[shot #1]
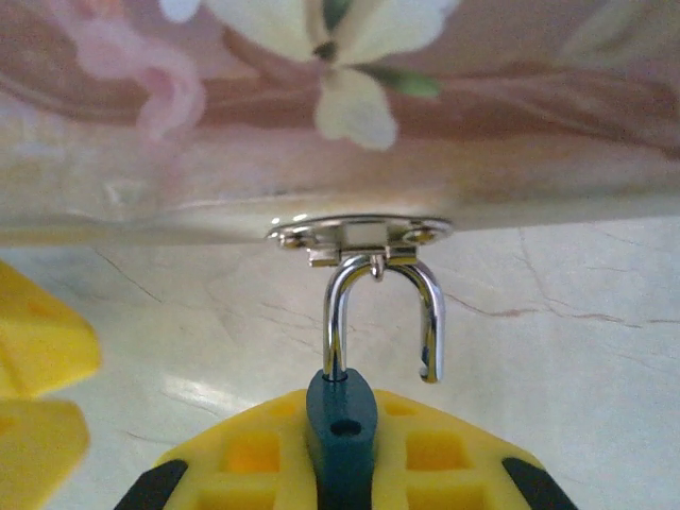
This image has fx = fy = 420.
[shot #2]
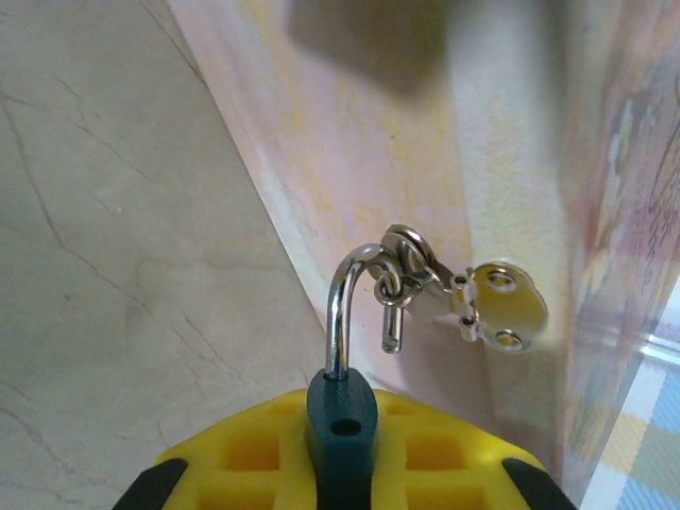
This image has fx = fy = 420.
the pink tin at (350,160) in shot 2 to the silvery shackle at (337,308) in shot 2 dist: 2.9 centimeters
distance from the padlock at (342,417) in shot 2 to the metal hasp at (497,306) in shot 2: 3.2 centimeters
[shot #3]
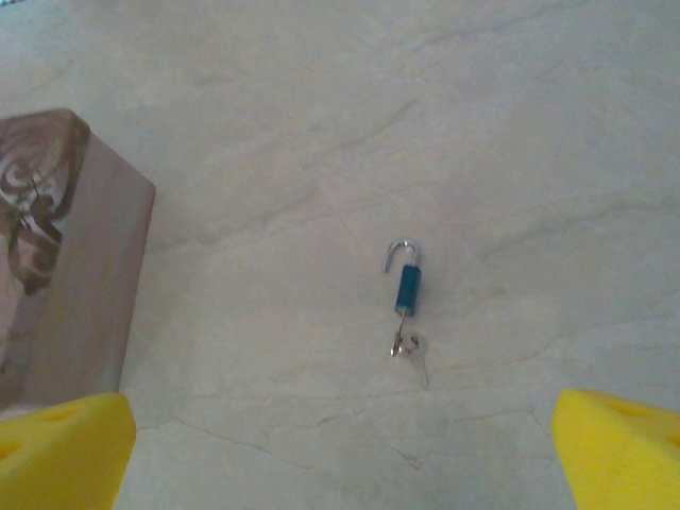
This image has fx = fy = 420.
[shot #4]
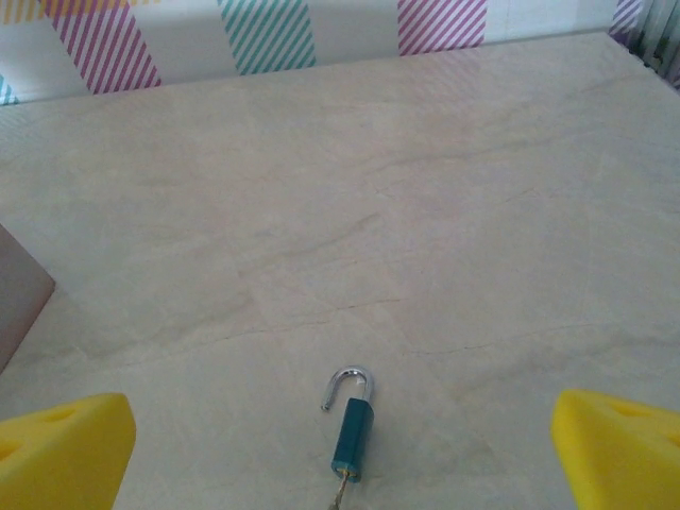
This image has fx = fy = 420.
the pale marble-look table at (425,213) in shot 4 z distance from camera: 26.5 centimeters
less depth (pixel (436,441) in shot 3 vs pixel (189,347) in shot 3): pixel (436,441) in shot 3
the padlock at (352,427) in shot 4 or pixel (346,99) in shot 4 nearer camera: the padlock at (352,427) in shot 4
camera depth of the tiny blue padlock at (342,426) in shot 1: 6.8 centimeters
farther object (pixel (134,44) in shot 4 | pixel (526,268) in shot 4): pixel (134,44) in shot 4
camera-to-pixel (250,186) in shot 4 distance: 30.9 centimeters
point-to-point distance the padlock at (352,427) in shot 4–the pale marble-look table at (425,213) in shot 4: 14.9 centimeters
